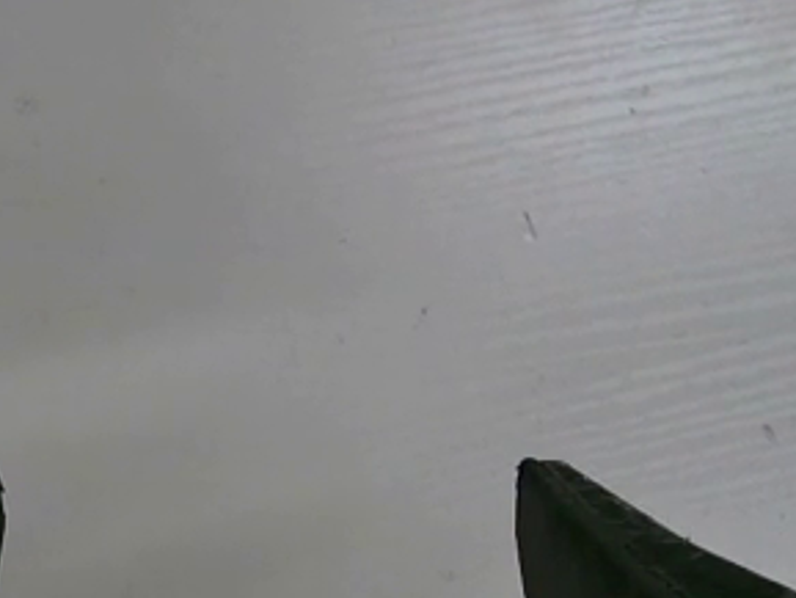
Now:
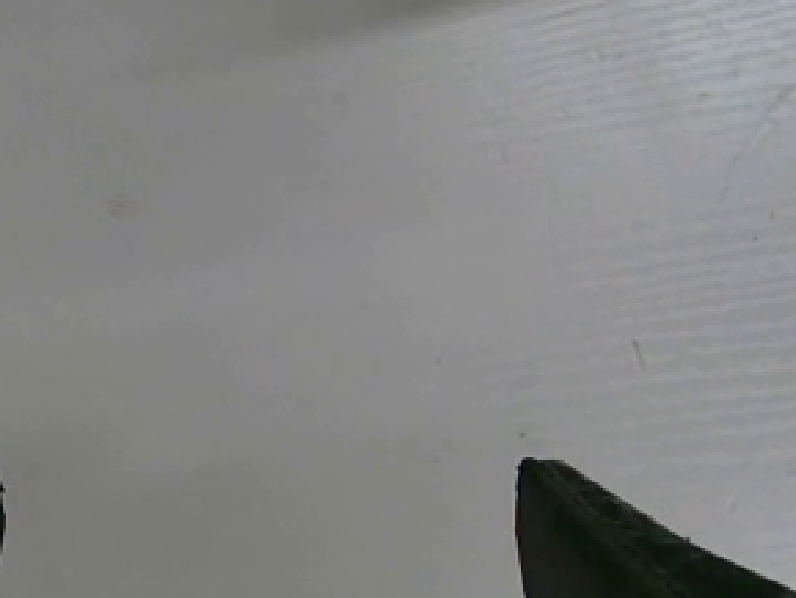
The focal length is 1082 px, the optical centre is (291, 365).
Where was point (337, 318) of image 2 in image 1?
[240, 202]
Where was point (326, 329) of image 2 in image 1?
[230, 213]
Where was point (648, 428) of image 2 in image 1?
[544, 297]
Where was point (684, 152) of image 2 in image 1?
[561, 31]
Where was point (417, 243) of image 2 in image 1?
[315, 126]
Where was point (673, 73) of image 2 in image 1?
out of view
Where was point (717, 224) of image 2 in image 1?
[596, 97]
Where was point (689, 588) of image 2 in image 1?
on the gripper
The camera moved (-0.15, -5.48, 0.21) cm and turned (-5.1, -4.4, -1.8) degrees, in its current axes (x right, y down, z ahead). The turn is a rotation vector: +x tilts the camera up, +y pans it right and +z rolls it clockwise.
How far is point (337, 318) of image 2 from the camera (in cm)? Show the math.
Match in image 1: (240, 202)
Lens distortion: small
Corrected for the turn = (240, 202) rotated by (5.1, 4.4, 1.8) degrees = (330, 102)
Shift in y = 102 - 318 = -216 px
Pixels from centre = 102 - 365 = -263 px
Depth = (focal length * move down - pixels from centre * move ahead) / shift = (1082 * (-5.48) - (-263) * 0.21) / (-216) = (-5929.36 - (-55.23)) / (-216) = -5874.13 / (-216) = 27.2 cm
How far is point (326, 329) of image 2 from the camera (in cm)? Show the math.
Match in image 1: (230, 213)
Lens distortion: small
Corrected for the turn = (230, 213) rotated by (5.1, 4.4, 1.8) degrees = (319, 113)
Shift in y = 113 - 329 = -216 px
Pixels from centre = 113 - 365 = -252 px
Depth = (focal length * move down - pixels from centre * move ahead) / shift = (1082 * (-5.48) - (-252) * 0.21) / (-216) = (-5929.36 - (-52.92)) / (-216) = -5876.44 / (-216) = 27.2 cm
